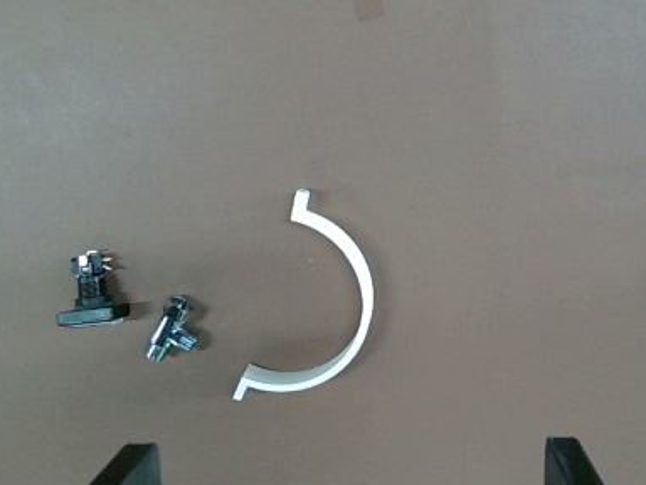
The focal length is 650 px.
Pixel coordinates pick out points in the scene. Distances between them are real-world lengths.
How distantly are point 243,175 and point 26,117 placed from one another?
0.198m

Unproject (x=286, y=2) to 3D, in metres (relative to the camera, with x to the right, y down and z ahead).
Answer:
(-0.030, -0.200, 0.542)

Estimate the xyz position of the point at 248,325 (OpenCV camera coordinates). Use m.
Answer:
(-0.066, 0.074, 0.601)

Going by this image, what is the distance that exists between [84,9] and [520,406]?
51.3cm

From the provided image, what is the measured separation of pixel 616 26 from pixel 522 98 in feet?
0.315

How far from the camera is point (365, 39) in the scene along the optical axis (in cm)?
53.7

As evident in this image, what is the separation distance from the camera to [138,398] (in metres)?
0.631

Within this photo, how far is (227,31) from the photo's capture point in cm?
55.4

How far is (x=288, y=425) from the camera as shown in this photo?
2.013ft

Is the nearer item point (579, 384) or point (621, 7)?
point (621, 7)

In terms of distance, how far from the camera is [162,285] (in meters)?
0.606

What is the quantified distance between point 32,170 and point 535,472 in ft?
1.726

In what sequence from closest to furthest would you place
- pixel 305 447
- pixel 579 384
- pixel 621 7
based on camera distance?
pixel 621 7 → pixel 579 384 → pixel 305 447

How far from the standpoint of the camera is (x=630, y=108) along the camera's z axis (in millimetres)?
512

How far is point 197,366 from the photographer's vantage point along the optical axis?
61.6 cm

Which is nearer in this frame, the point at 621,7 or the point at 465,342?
the point at 621,7

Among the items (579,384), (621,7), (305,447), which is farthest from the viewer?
(305,447)

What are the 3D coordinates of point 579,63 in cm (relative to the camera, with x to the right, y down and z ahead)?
(21.2, -14.8, 51.2)

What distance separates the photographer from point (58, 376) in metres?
0.639

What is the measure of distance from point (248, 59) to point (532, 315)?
0.330 meters

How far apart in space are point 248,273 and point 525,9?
1.076ft

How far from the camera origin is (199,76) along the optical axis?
565 millimetres
